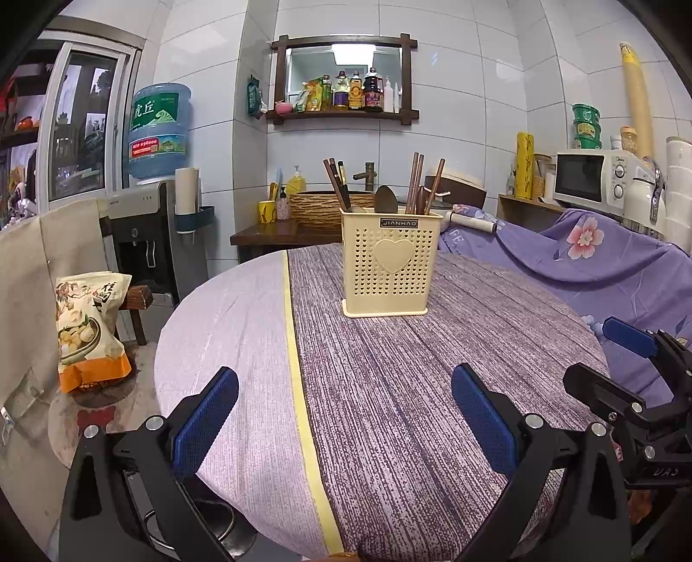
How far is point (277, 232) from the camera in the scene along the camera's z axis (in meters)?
0.995

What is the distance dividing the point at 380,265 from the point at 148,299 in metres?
0.470

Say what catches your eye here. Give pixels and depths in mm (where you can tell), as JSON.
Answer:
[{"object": "yellow band", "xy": [299, 397]}, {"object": "round table", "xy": [242, 337], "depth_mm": 336}, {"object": "cream perforated utensil holder", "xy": [391, 263], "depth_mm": 366}, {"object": "water dispenser", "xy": [151, 233]}, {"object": "dark spoon", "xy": [384, 199], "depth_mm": 384}, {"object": "snack bag", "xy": [88, 328]}]

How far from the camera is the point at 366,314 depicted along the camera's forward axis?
1.299 ft

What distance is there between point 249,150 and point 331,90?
51.3 cm

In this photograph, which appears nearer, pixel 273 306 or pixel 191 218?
pixel 273 306

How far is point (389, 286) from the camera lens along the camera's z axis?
0.382m

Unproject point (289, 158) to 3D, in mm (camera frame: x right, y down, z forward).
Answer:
(-295, -695, 1252)

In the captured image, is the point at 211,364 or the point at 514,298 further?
the point at 514,298

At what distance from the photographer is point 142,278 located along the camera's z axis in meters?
0.829

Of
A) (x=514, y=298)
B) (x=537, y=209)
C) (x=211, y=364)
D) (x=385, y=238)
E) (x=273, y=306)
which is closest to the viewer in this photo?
(x=211, y=364)

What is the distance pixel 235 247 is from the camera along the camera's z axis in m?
1.042

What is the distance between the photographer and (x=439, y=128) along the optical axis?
1139 mm

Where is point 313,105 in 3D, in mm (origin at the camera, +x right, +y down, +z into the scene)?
(-156, -900, 1058)

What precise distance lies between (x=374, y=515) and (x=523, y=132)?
1534mm

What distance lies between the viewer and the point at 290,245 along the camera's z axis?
0.981 meters

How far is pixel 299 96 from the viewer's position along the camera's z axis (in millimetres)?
1046

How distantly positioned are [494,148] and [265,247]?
1304mm
